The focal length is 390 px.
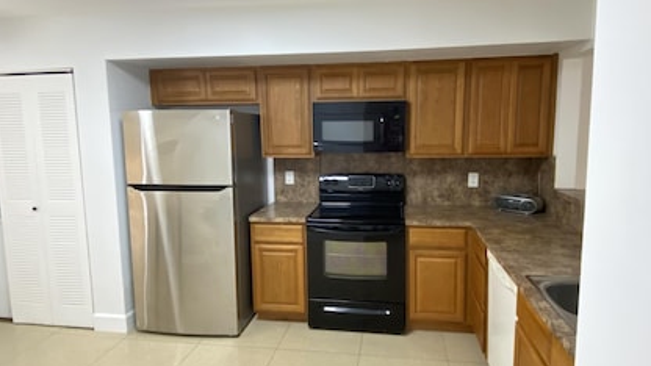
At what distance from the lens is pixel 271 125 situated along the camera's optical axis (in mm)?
3278

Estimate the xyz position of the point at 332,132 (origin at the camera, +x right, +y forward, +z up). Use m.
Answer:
(0.06, 3.17, 0.41)

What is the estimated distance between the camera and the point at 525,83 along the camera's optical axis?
2916mm

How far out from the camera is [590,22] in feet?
7.95

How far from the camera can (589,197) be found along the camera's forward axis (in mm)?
893

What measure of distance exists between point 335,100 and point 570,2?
1708 mm

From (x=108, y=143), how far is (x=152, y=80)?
666 mm

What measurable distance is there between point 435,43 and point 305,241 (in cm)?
174

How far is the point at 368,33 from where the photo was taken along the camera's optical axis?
2.68m

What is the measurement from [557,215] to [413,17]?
1.73 m

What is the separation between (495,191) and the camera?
337cm

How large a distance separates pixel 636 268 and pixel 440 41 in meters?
2.23

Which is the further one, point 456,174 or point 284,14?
point 456,174

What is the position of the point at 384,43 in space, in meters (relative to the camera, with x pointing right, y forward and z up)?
(0.41, 2.68, 0.96)

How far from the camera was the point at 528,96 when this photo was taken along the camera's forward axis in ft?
9.59

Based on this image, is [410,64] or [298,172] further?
[298,172]

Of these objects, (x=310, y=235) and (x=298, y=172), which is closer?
(x=310, y=235)

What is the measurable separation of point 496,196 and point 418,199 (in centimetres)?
65

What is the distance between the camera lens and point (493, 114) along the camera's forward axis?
9.84ft

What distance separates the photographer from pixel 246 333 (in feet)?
10.2

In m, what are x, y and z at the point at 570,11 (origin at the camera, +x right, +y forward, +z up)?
(1.56, 2.45, 1.09)
